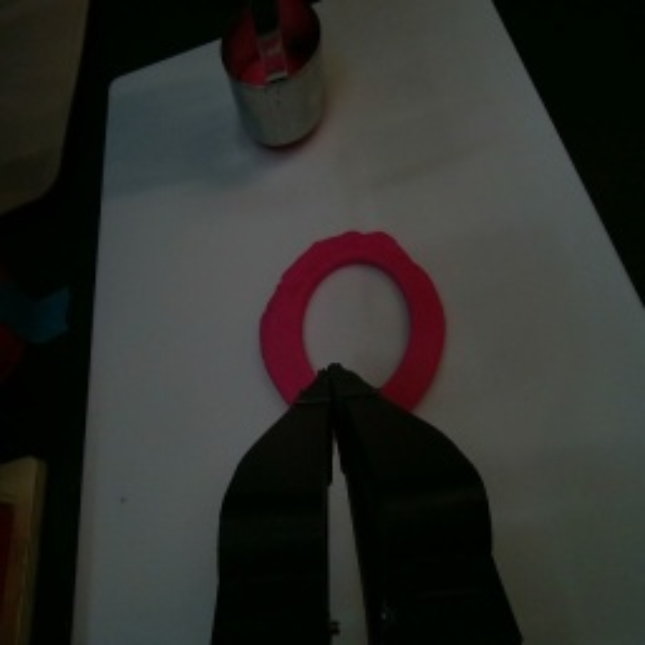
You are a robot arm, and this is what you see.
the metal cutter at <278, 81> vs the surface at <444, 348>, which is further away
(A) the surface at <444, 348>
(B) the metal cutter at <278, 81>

(B)

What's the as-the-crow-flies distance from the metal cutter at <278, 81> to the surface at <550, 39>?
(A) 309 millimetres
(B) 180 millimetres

(B)

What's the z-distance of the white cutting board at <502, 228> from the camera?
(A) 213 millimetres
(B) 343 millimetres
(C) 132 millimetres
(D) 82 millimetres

(A)

